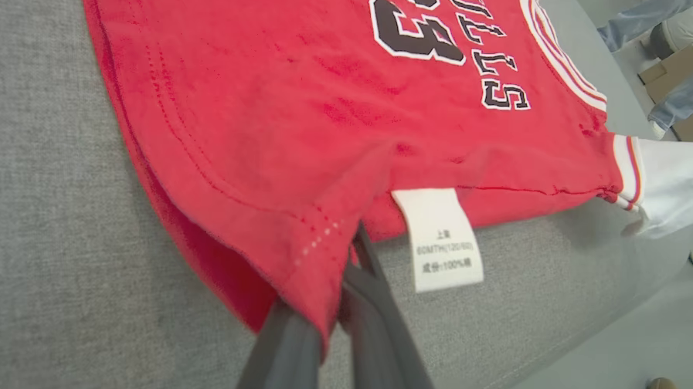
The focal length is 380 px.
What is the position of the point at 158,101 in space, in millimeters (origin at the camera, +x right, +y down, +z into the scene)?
(-72, -36, 139)

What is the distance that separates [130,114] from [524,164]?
201mm

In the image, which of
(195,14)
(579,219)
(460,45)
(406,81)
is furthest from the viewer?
(579,219)

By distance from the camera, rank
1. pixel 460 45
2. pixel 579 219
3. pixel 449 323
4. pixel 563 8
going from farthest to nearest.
pixel 563 8, pixel 579 219, pixel 460 45, pixel 449 323

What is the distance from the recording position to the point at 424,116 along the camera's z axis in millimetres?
224

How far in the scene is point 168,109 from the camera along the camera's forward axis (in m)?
0.140

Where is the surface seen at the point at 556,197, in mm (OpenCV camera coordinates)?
(125, 2, 230)

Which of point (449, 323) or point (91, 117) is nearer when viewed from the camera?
point (91, 117)

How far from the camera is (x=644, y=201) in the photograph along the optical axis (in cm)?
26.9

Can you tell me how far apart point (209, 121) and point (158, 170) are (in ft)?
0.100

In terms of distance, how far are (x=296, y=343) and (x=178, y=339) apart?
0.082 metres

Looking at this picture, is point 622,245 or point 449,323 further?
point 622,245

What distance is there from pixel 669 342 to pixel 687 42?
6.045 feet

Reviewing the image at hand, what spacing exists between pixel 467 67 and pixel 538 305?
0.563 ft

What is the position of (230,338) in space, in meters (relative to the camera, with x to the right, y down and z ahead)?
(-0.043, 0.054, 0.136)

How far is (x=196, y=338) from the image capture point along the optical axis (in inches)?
5.09

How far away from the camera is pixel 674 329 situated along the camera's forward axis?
3.869ft

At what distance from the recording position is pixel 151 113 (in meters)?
0.136

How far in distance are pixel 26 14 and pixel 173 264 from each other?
0.341 feet

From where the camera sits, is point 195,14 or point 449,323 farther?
point 449,323

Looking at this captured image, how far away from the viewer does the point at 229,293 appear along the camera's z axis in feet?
0.410

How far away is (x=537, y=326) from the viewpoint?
0.838 feet

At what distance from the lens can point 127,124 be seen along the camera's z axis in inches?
5.19
